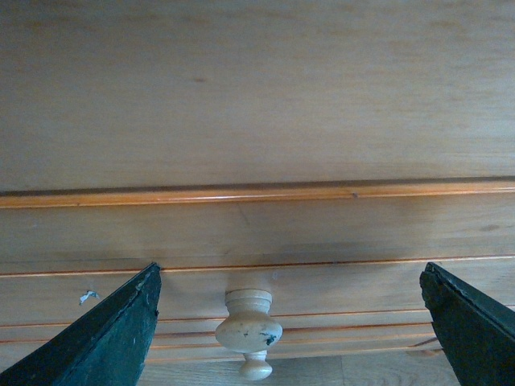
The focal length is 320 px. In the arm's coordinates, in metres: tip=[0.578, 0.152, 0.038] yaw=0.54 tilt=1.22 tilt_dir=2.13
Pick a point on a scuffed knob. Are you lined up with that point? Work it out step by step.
Scuffed knob: at (248, 326)
Spot straight below the gripper: (283, 268)
Gap right in the picture ≈ -0.012 m
Gap up in the picture ≈ -0.012 m
Picture right, in the arm's axes = (cos(yaw), sin(yaw)) = (cos(0.54), sin(0.54)) = (0.858, 0.514)
Picture up, in the arm's axes = (-sin(yaw), cos(yaw)) = (-0.514, 0.858)
Move = gap right * picture right + gap up * picture up = -0.012 * (0.858, 0.514) + (-0.012) * (-0.514, 0.858) = (-0.004, -0.016) m
New position = tip + move = (0.578, 0.152) + (-0.004, -0.016) = (0.574, 0.136) m
Distance to move = sqrt((-0.004)^2 + (-0.016)^2) = 0.016 m
Lined up (within 0.02 m)? 0.016 < 0.02, so yes
